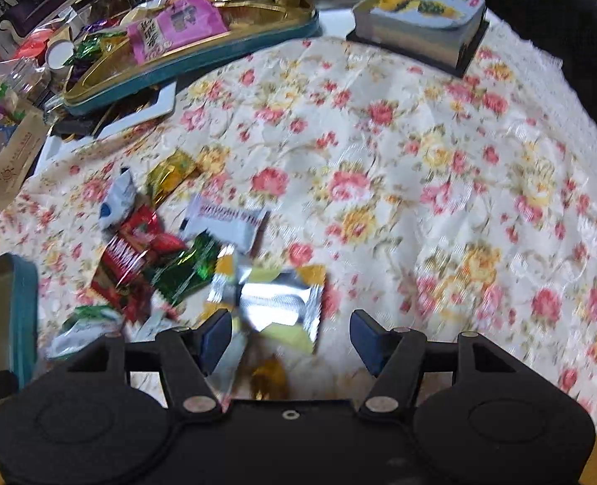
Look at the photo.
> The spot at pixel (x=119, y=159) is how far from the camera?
Roughly 27.4 cm.
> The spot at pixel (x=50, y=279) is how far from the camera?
Roughly 24.5 cm.
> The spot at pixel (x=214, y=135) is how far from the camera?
Roughly 25.2 cm.
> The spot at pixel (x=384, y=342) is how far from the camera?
Roughly 10.1 cm.
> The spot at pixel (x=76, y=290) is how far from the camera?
Roughly 23.3 cm.
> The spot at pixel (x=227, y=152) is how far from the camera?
Roughly 24.6 cm.
